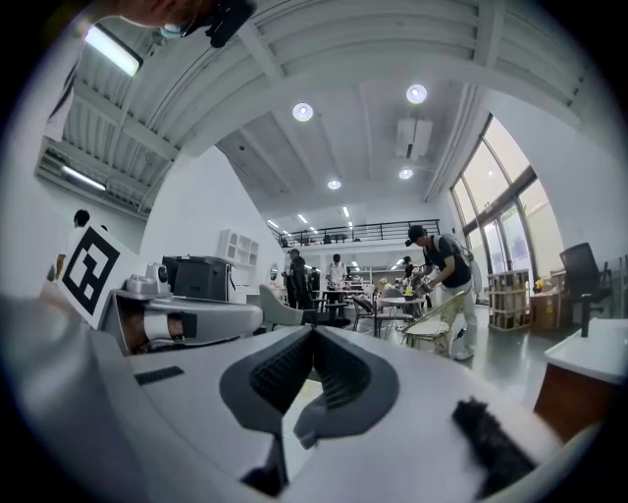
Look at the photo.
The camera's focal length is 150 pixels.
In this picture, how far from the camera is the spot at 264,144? 4882 mm
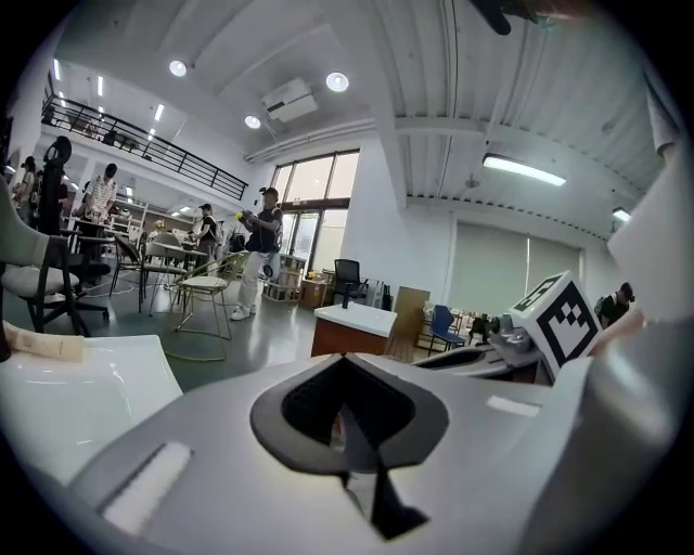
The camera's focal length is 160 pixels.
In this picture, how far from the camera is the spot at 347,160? 4227 mm
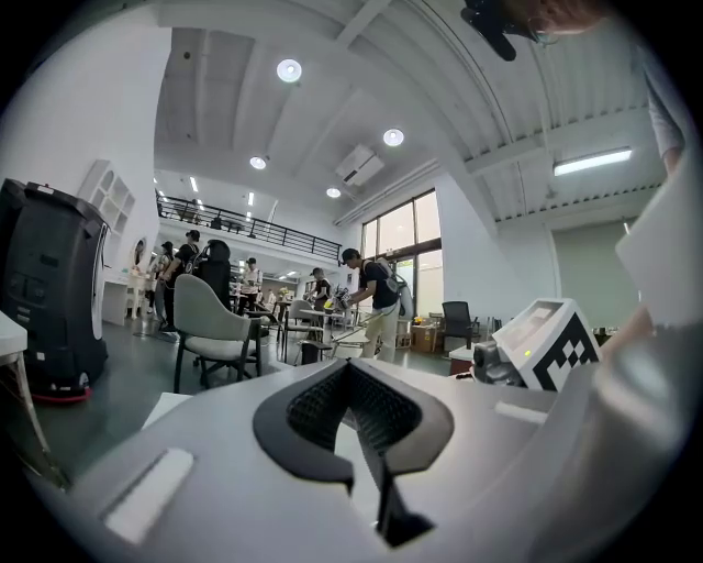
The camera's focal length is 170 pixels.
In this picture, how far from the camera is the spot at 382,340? 1693 mm
